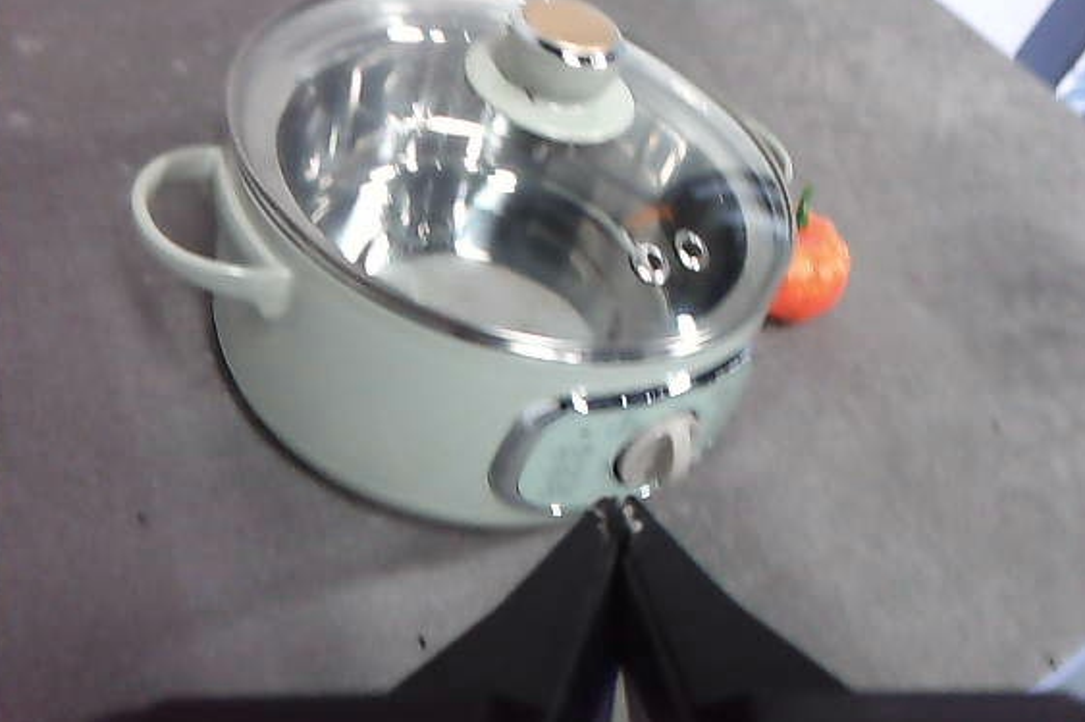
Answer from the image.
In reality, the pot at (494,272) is 24.4 centimetres wide.
